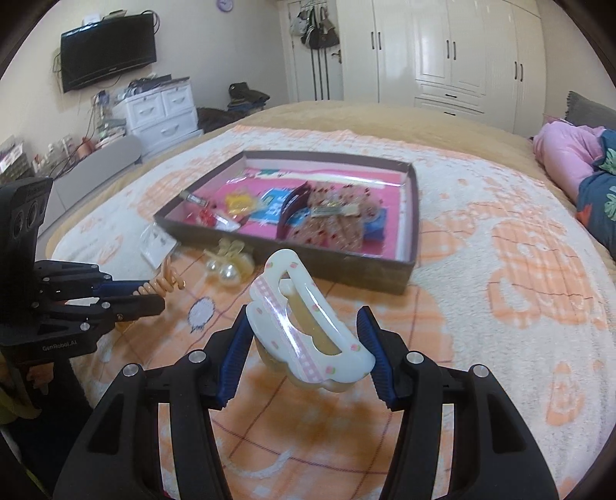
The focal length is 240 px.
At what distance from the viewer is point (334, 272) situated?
0.657 ft

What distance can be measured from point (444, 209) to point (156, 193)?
513mm

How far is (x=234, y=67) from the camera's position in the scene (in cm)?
188.7

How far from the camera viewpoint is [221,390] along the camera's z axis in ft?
0.21

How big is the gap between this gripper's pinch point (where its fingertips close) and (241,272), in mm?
99

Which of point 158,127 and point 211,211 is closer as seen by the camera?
point 211,211

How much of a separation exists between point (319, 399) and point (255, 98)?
254.6 cm

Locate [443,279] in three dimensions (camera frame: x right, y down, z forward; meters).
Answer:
(0.129, 0.025, 0.194)

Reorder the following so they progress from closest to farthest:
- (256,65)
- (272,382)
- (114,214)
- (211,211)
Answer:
(272,382), (211,211), (114,214), (256,65)

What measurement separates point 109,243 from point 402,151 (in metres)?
0.58

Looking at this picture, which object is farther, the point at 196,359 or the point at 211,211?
the point at 211,211

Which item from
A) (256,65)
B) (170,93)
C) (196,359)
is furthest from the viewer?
(256,65)

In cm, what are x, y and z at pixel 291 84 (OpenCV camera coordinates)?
(-20.2, -244.1, 279.0)

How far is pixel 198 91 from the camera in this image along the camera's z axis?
1642 mm

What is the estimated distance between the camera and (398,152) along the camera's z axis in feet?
1.44

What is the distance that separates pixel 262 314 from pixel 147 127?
5.328 ft

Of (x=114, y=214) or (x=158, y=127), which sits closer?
(x=114, y=214)

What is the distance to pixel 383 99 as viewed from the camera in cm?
206.8

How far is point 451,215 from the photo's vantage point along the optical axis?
264mm

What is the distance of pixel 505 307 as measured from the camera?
0.505 feet

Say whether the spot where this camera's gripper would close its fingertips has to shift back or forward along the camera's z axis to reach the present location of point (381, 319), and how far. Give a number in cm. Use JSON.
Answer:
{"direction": "forward", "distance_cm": 4.4}

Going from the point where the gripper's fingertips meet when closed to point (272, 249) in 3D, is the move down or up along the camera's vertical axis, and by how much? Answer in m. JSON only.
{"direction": "up", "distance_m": 0.039}

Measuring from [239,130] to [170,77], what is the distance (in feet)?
4.00

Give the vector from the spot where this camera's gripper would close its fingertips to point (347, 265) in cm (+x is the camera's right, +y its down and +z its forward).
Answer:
(3.2, -2.6, 6.0)

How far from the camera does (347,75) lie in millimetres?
2035

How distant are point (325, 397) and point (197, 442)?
10.6 centimetres

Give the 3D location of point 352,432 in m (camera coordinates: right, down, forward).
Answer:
(0.028, 0.106, 0.107)
